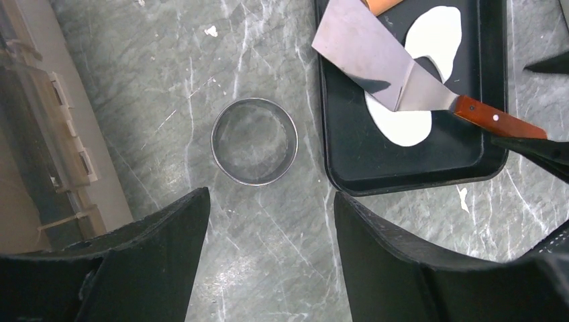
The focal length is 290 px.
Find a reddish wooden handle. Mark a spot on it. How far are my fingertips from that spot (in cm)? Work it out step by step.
Where the fingertips would meet: pixel (271, 196), depth ≈ 14.9 cm
Reddish wooden handle: pixel (479, 113), depth ≈ 31.1 cm
Forward = object depth - fingertip depth = 31.1 - 14.9 = 16.2 cm
Right of the fingertips ≈ 21.8 cm
Down from the fingertips ≈ -7.1 cm
Distance = sqrt(forward^2 + right^2 + down^2) = sqrt(16.2^2 + 21.8^2 + (-7.1)^2) = 28.1 cm
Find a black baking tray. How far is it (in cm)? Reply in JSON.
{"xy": [374, 167], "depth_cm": 33.5}
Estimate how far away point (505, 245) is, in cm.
38.9
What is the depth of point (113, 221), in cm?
19.9
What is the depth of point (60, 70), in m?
0.202
